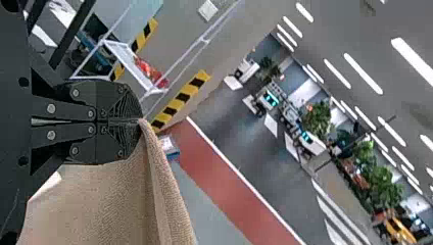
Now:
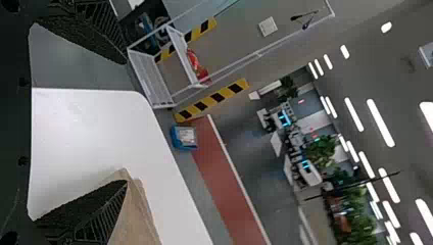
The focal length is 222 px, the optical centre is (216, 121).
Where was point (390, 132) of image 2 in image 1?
[375, 80]
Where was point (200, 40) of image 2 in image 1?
[147, 45]
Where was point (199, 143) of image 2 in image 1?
[181, 148]
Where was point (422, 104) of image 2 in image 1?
[393, 41]
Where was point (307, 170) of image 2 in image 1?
[309, 141]
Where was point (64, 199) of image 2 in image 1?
out of view
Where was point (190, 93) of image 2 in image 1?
[153, 101]
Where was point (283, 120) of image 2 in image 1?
[270, 101]
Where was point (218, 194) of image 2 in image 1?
[217, 193]
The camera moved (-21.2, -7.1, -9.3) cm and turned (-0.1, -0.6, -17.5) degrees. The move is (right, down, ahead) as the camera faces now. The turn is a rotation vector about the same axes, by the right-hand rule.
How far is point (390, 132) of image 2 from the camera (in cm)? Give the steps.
Same point in image 1: (375, 80)
Lens distortion: small
Corrected for the turn = (375, 80) rotated by (0.1, 0.6, 17.5) degrees = (384, 130)
Parallax in x = 384 − 390 = -6 px, too small to triangulate
Depth ≈ 502.2 cm
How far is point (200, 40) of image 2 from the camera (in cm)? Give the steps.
Same point in image 1: (147, 45)
Lens distortion: small
Corrected for the turn = (147, 45) rotated by (0.1, 0.6, 17.5) degrees = (175, 28)
Parallax in x = 175 − 200 = -25 px
Pixels from centre = 175 − 216 = -41 px
Depth = (focal length × move right − pixels from centre × move ahead) ÷ parallax = (222 × (-21.2) − (-41) × (-9.3)) ÷ (-25) = (-4706.4 − 381.3) ÷ (-25) = -5087.7 ÷ (-25) = 203.5 cm
